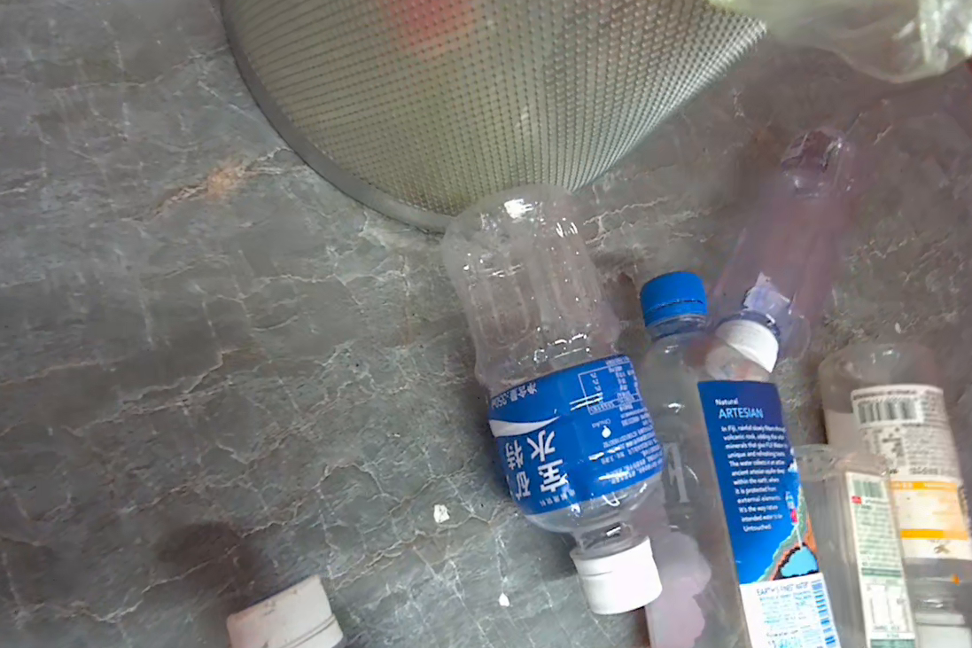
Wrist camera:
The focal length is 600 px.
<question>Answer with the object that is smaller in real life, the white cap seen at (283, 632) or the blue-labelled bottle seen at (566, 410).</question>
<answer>white cap</answer>
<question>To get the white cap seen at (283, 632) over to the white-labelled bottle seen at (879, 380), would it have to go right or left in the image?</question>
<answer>right</answer>
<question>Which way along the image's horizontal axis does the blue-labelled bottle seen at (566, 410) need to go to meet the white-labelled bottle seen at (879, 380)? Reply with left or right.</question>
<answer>right</answer>
